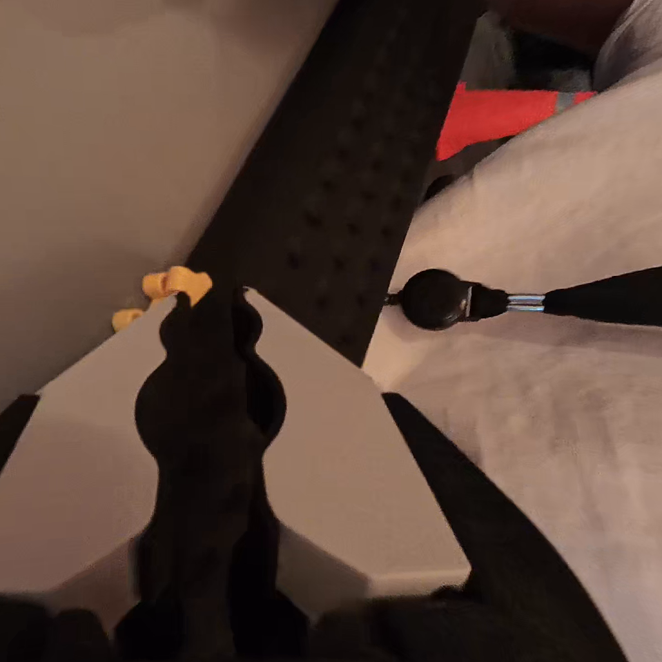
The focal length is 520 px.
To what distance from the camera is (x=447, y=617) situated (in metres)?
0.065

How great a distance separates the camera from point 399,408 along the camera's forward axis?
0.319ft

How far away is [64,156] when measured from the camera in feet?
0.440

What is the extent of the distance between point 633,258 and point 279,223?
182 millimetres

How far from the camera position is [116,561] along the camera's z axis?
0.202 feet

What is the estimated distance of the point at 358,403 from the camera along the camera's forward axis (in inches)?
3.79

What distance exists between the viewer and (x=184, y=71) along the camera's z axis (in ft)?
0.580

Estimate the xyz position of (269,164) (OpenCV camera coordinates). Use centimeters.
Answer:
(-2.6, -6.3, 19.7)

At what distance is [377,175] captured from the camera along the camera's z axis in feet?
0.840

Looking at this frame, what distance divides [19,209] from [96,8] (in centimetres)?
7.0

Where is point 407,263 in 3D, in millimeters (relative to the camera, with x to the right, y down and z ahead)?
(36, -37, 303)

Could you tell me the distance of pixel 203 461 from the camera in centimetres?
15.0

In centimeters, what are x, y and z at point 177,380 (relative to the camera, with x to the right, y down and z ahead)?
(-4.6, 1.4, 14.4)

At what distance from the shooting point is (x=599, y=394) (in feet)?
0.841
